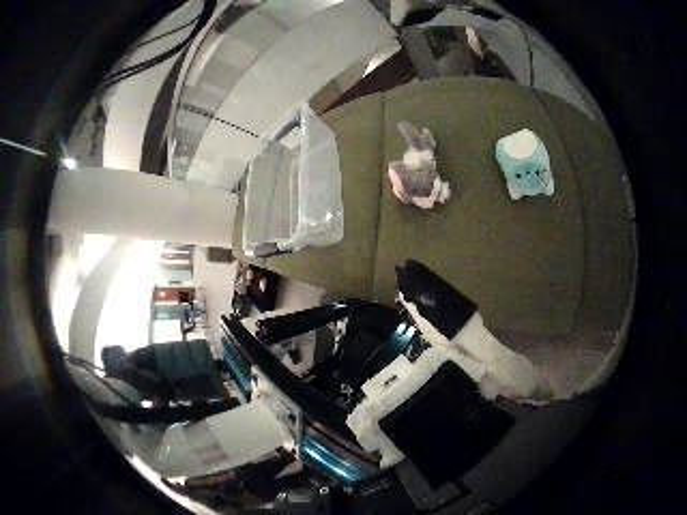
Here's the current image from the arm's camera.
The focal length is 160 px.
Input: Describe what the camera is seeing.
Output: A fisheye view of an olive-green surface holding a clear plastic bin and two small toy-like items, with black and white robot hardware in the foreground and a bright room off to the left.
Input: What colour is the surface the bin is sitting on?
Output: It's olive green.
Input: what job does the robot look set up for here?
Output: Probably putting toys in a bin
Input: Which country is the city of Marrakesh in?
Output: Morocco
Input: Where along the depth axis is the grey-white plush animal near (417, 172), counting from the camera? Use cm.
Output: 27.5 cm
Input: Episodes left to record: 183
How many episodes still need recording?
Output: There are 183 episodes left to record.
